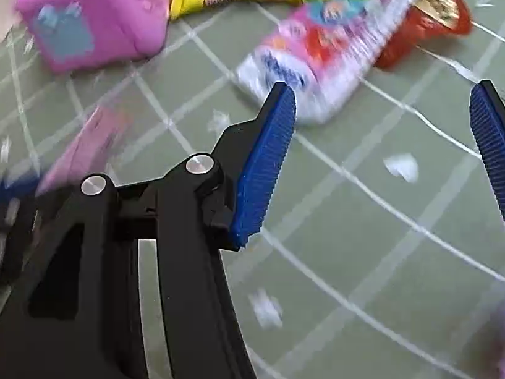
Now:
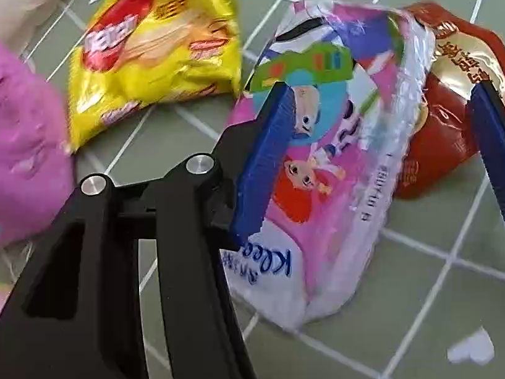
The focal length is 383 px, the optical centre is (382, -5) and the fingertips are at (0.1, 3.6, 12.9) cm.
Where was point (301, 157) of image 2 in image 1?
[329, 29]
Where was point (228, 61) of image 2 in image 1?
out of view
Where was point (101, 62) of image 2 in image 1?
out of view
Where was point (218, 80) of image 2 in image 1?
out of view
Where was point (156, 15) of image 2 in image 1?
out of view
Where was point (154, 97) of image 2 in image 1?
out of view
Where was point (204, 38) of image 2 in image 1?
out of view
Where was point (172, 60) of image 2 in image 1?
out of view
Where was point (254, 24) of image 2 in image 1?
out of view
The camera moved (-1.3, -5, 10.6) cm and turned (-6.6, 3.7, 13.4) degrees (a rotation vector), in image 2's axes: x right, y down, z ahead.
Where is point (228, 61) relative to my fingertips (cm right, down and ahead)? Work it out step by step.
Same point in image 1: out of view, so can't triangulate
Estimated depth ≈ 14.3 cm
Right of the camera ≈ -6.2 cm
Down from the camera ≈ 2.6 cm
Offset = (right, down, depth) - fingertips = (-6.2, 2.6, 14.3) - (0.1, 3.6, 12.9) = (-6.3, -1.0, 1.4) cm
Between the fingers? no
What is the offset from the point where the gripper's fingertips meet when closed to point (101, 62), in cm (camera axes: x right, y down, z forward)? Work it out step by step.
Same point in image 1: out of view, so can't triangulate
Estimated depth ≈ 14.6 cm
Right of the camera ≈ -13.5 cm
Down from the camera ≈ 3.2 cm
Offset = (right, down, depth) - fingertips = (-13.5, 3.2, 14.6) - (0.1, 3.6, 12.9) = (-13.6, -0.4, 1.7) cm
Between the fingers? no
